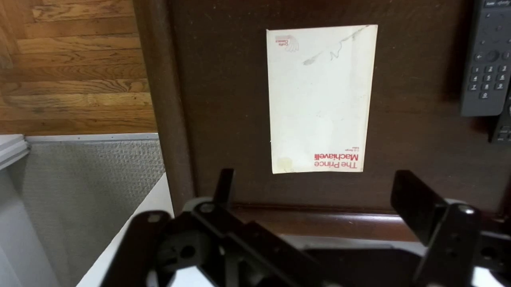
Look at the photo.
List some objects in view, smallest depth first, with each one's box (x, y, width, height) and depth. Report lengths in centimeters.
black remote control: [461, 0, 50, 116]; 31.3 cm
white paperback book: [267, 25, 110, 148]; 36.2 cm

